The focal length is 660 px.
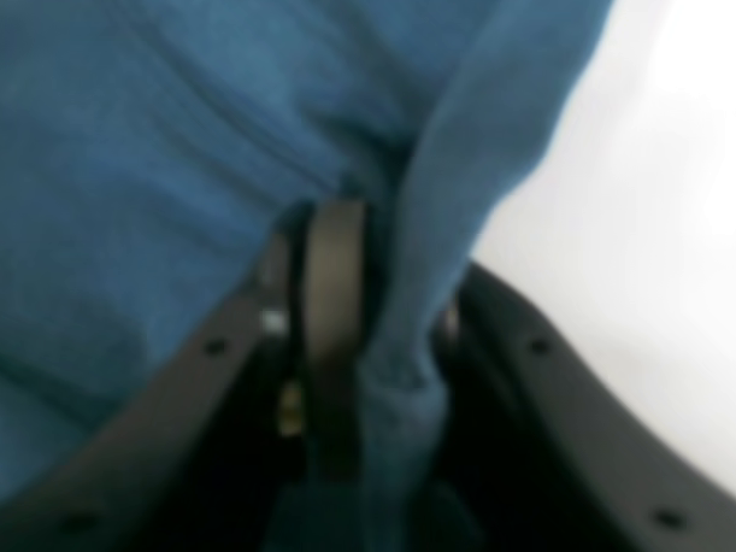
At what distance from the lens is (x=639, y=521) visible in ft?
0.186

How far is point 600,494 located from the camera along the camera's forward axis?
2.35 inches

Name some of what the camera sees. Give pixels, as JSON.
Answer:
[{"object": "T-shirt", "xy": [27, 89]}]

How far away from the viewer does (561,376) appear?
7.8 cm

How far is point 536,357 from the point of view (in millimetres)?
82

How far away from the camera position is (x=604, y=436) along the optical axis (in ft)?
0.222
